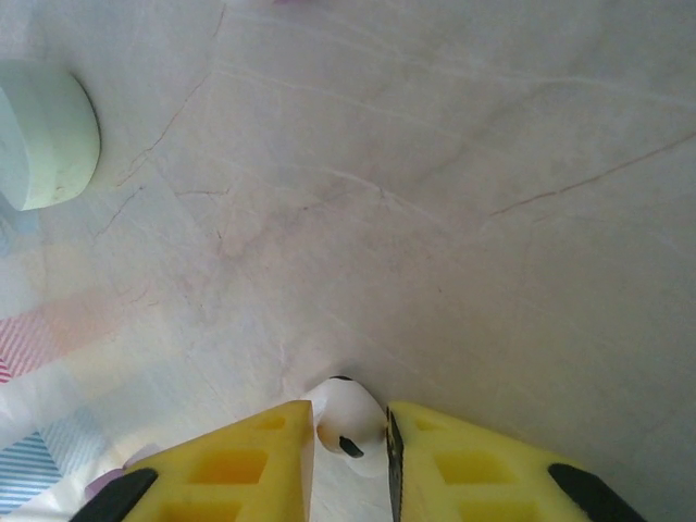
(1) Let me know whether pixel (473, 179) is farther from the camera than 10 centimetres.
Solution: No.
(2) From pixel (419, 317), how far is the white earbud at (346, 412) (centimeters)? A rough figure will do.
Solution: 3 centimetres.
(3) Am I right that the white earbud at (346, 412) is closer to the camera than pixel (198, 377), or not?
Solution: Yes.
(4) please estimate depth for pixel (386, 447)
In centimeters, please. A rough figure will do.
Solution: 10 centimetres.
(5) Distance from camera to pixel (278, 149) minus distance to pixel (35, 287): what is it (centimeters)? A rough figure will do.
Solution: -20 centimetres.
